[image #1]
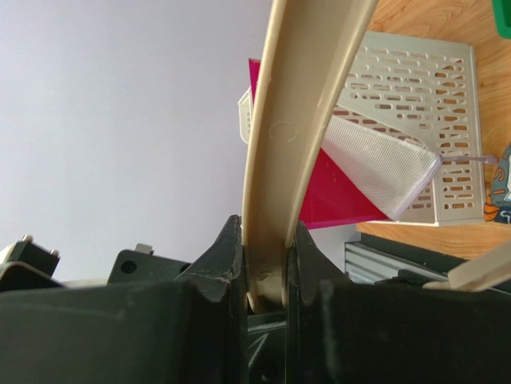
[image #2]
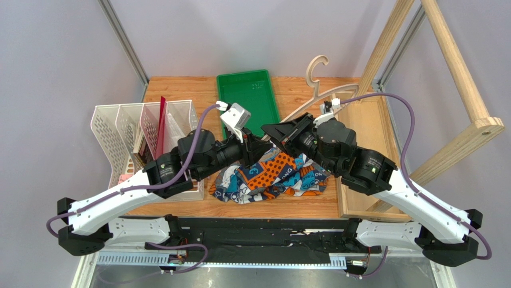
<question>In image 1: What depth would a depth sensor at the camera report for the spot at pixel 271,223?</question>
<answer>The camera sees the spot at pixel 271,223 at a depth of 10.6 centimetres.</answer>
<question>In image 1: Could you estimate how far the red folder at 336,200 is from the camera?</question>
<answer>Measured from the camera, the red folder at 336,200 is 52.6 centimetres away.</answer>
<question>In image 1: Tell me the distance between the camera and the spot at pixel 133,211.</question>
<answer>The depth at the spot at pixel 133,211 is 71.5 centimetres.</answer>
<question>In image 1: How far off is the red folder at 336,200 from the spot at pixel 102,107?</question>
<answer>The straight-line distance between the spot at pixel 102,107 and the red folder at 336,200 is 49.4 centimetres.</answer>
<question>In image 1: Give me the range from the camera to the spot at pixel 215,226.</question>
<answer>The range from the camera to the spot at pixel 215,226 is 76.0 centimetres.</answer>
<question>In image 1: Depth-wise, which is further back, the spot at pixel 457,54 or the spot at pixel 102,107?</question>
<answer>From the camera's viewpoint, the farther of the spot at pixel 457,54 and the spot at pixel 102,107 is the spot at pixel 102,107.</answer>
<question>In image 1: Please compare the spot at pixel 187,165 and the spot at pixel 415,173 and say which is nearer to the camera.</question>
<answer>Between the spot at pixel 187,165 and the spot at pixel 415,173, the one that comes first in depth is the spot at pixel 415,173.</answer>
